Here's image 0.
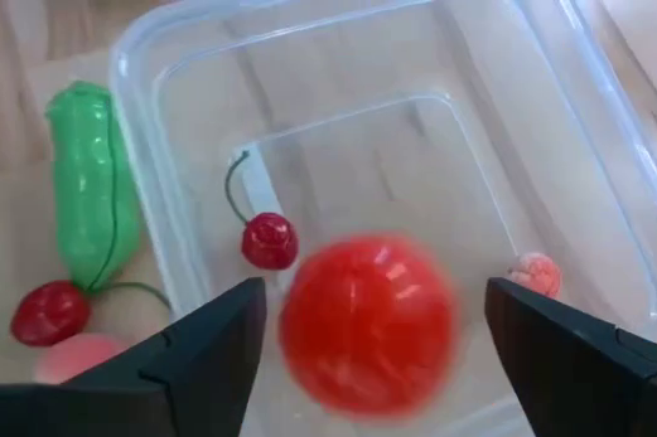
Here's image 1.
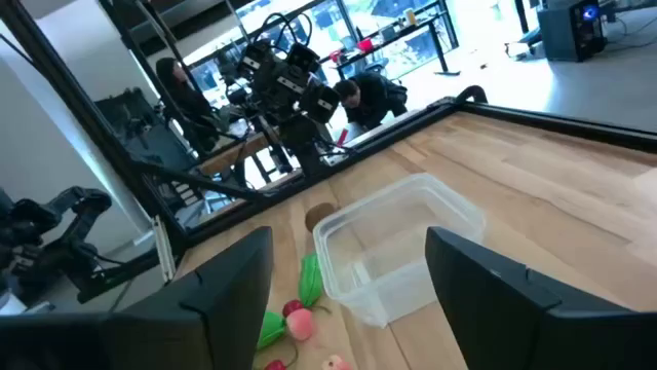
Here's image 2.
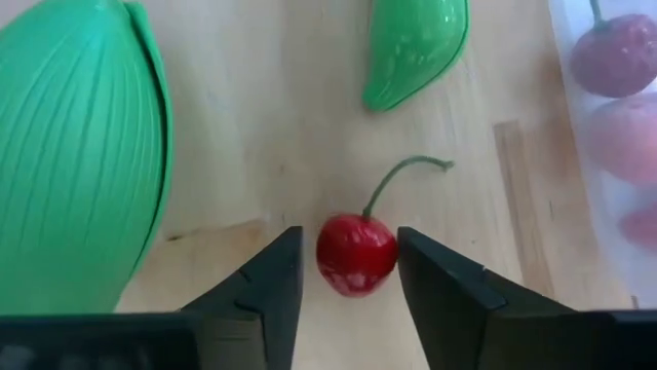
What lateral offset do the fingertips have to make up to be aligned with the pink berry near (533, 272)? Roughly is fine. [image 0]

right 3 inches

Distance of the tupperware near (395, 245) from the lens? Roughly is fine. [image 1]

17 inches

